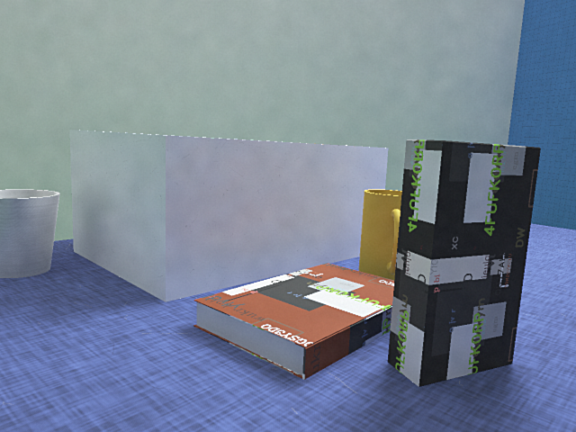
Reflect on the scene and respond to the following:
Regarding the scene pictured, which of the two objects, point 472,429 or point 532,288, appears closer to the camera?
point 472,429

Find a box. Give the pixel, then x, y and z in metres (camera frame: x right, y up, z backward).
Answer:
(460, 257), at (0.124, -0.030, -0.313)

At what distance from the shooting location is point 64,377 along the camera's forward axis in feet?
1.070

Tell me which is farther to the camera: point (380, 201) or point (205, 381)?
point (380, 201)

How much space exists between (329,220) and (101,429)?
1.370 feet

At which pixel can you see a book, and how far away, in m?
[301,316], 0.381 m

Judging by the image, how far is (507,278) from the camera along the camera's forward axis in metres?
0.336

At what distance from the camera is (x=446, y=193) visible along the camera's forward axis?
0.298 meters

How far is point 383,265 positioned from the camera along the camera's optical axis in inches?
21.21

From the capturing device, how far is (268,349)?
0.354 m

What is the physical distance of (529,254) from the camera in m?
0.755

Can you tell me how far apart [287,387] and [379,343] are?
10.9cm

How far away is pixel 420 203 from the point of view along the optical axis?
0.312m

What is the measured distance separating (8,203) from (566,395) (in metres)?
0.561

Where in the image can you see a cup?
(16,230)

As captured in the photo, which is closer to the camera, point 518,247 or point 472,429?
point 472,429

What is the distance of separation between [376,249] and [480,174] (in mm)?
245

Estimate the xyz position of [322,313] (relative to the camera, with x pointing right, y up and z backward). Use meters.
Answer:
(0.031, -0.085, -0.388)

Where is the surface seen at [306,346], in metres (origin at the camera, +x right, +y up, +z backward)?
(0.014, -0.095, -0.325)

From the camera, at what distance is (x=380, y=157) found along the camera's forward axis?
0.693 meters
